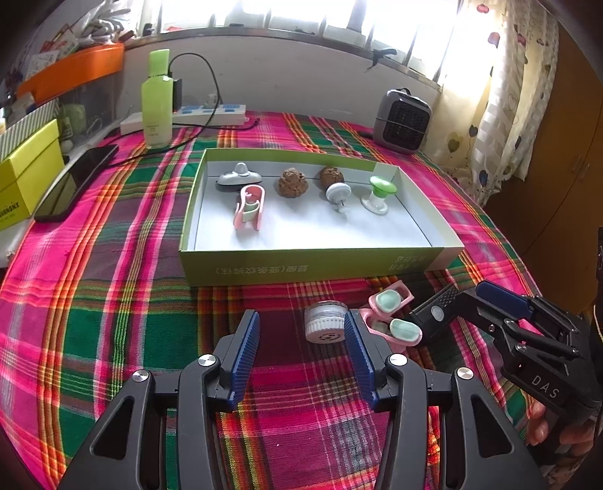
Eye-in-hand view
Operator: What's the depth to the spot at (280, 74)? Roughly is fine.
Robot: 0.46 m.
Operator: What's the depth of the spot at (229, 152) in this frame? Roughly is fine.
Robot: 0.22 m.
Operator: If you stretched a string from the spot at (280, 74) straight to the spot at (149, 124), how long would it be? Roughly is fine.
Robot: 0.39 m.
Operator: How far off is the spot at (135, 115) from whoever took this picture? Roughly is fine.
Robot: 0.32 m.
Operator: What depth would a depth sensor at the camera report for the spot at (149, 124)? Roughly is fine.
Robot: 0.24 m.
